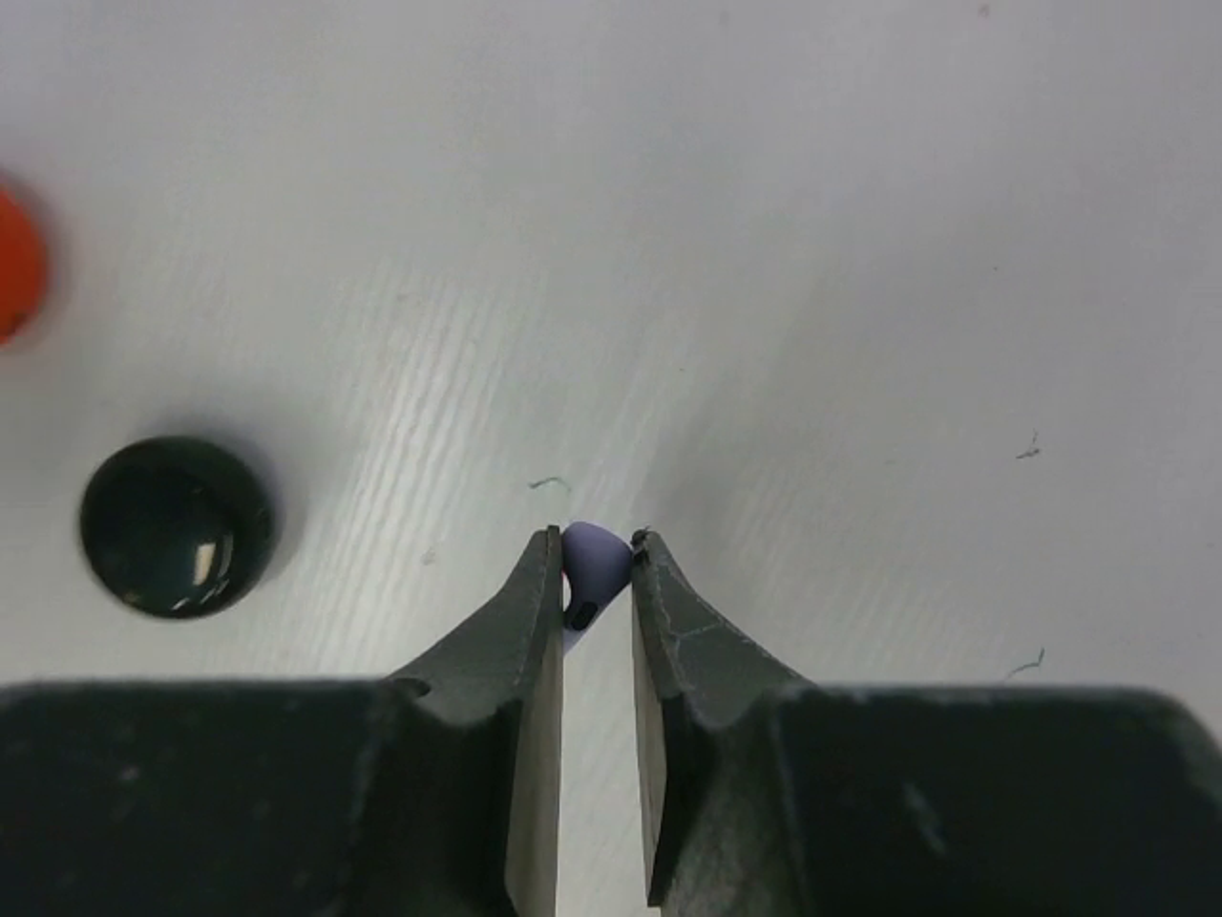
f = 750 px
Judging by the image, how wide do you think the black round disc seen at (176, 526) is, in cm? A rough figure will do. About 5 cm
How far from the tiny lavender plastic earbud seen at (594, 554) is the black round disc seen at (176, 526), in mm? About 116 mm
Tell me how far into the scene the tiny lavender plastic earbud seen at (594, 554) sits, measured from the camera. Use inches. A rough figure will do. About 6 in
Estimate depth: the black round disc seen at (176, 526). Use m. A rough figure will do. About 0.19 m
